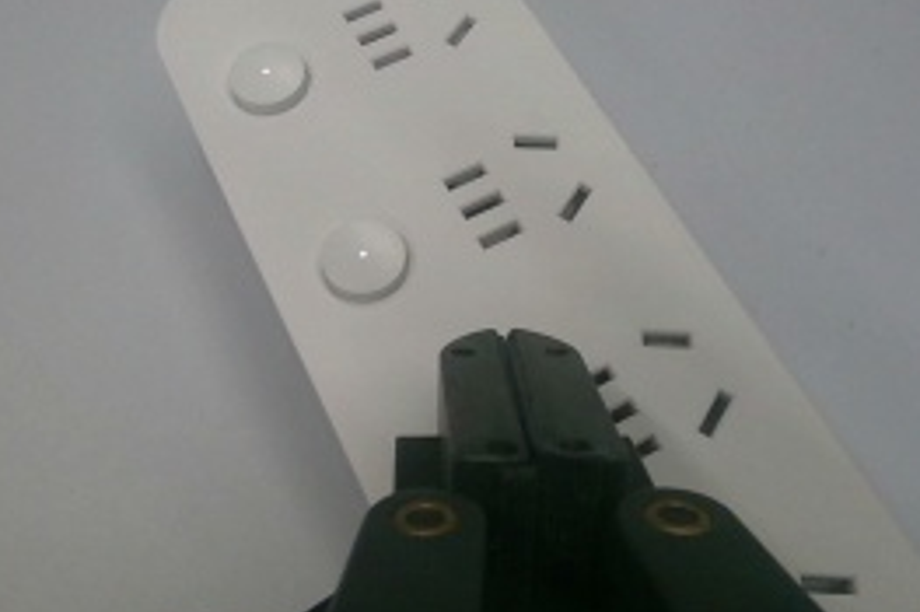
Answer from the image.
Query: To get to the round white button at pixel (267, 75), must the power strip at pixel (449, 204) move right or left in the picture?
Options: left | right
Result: left
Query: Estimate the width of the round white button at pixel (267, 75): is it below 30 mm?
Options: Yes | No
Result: Yes
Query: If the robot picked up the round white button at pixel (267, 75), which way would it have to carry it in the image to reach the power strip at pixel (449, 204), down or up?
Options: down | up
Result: down
